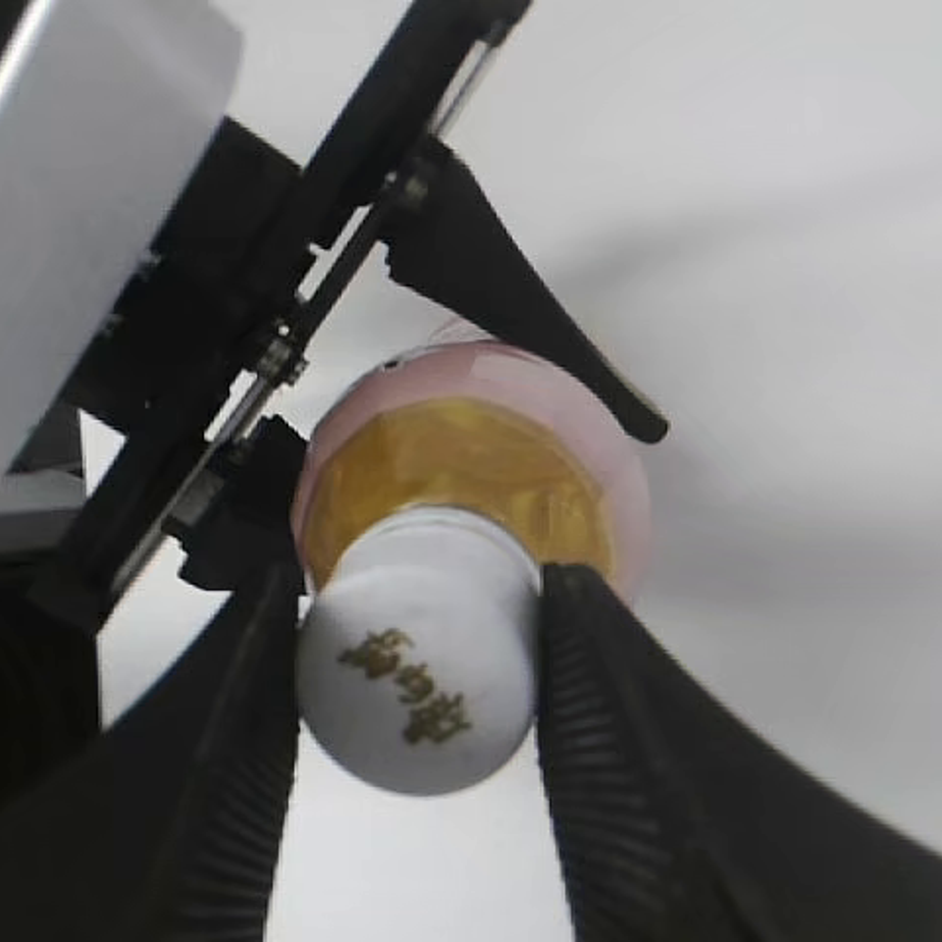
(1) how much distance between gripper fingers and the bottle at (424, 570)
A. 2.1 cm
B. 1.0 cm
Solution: A
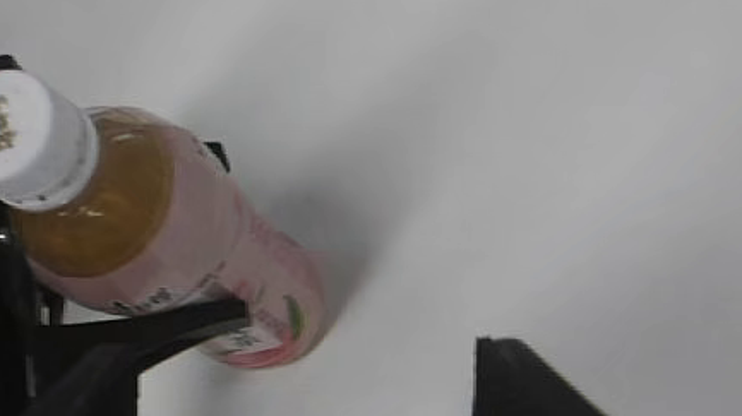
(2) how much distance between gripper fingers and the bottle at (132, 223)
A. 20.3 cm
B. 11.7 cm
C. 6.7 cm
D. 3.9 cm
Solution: B
